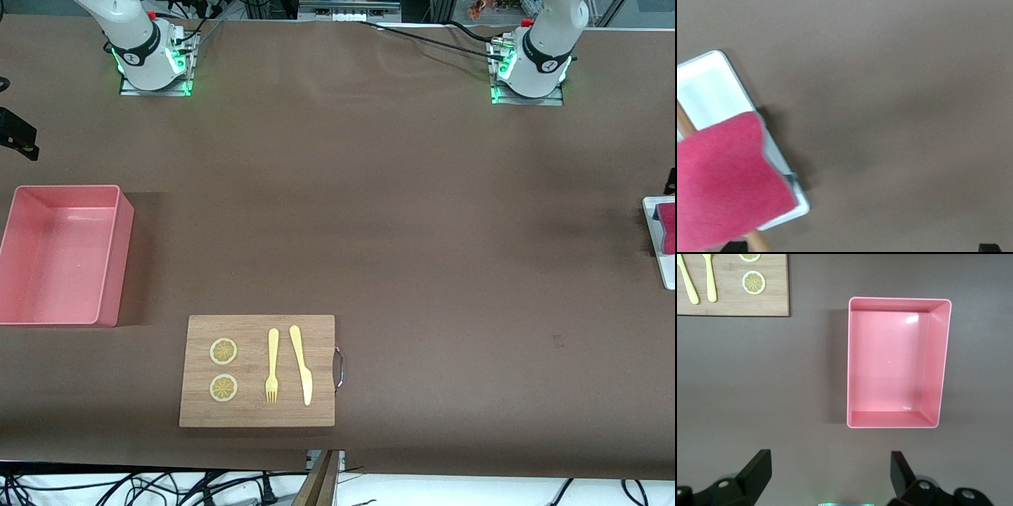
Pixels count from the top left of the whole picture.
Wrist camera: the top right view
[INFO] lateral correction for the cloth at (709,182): Left.
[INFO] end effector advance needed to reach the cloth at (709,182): 213 millimetres.
